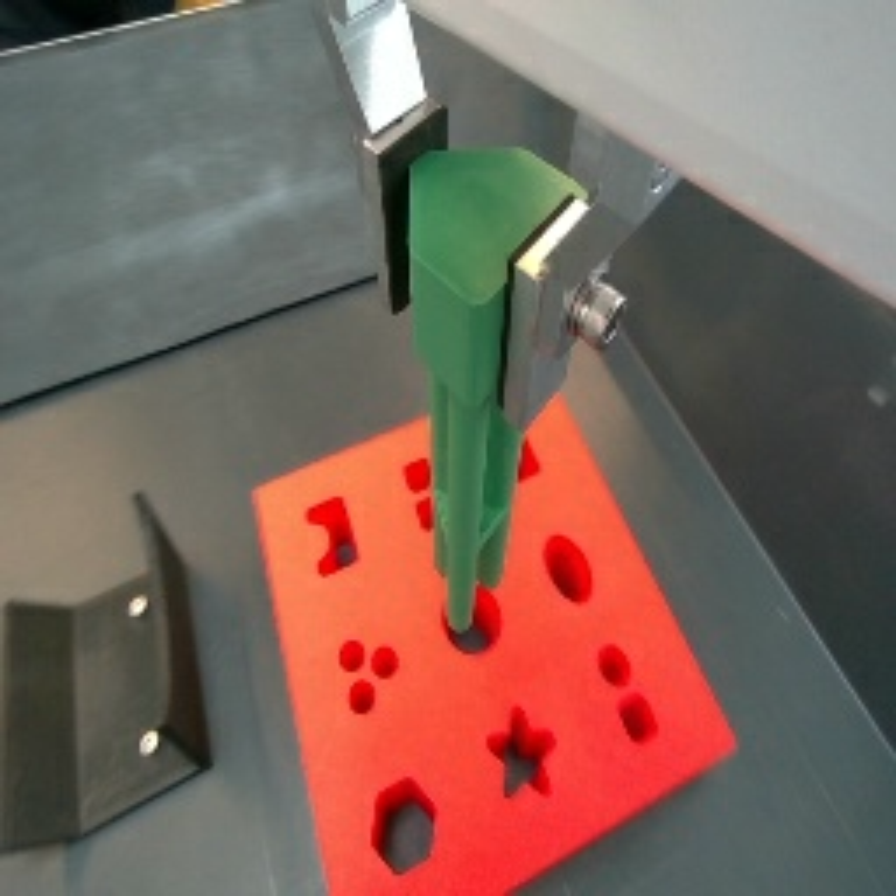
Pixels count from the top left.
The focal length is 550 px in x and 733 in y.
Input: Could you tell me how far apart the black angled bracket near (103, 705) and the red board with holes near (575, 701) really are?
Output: Around 11.9 in, point to point.
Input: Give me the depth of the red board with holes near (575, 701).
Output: Its depth is about 12.4 in.
